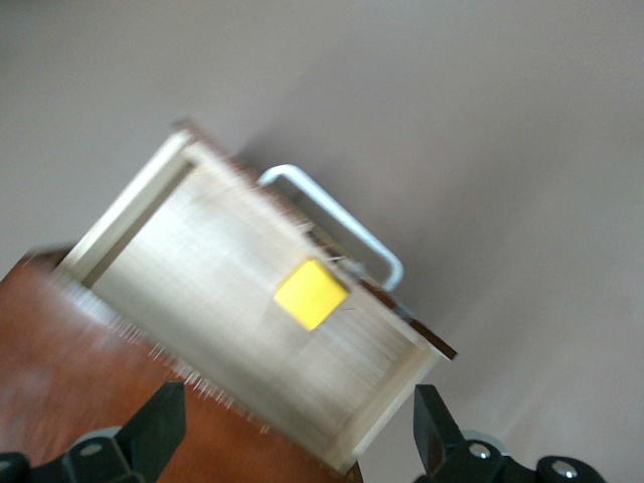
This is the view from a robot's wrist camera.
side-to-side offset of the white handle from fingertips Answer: left 1.7 cm
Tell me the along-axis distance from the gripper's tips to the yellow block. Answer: roughly 20.6 cm
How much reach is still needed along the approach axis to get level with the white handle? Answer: roughly 26.4 cm
